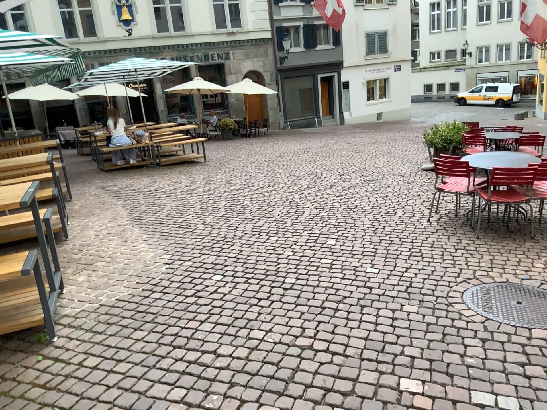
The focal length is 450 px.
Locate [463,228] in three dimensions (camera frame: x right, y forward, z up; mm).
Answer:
(2119, 4934, -253)

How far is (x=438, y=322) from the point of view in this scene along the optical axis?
295 centimetres

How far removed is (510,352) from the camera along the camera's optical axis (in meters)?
2.61

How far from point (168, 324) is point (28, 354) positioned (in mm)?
862

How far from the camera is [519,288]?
3473mm

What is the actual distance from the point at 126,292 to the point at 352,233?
2459 mm

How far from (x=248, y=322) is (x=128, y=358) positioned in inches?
31.0

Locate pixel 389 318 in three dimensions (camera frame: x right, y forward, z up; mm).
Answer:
(803, 3033, -756)

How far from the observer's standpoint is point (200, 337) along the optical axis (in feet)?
9.39

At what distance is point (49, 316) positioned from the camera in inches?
119

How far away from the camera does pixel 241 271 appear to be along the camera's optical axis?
3939 millimetres

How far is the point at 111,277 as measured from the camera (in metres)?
3.91

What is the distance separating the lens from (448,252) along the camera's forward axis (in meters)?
4.26

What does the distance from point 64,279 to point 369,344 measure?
260 cm

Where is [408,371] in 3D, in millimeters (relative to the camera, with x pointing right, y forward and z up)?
(751, 2447, -898)

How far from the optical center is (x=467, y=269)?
3.85m

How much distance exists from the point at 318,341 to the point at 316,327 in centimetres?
18
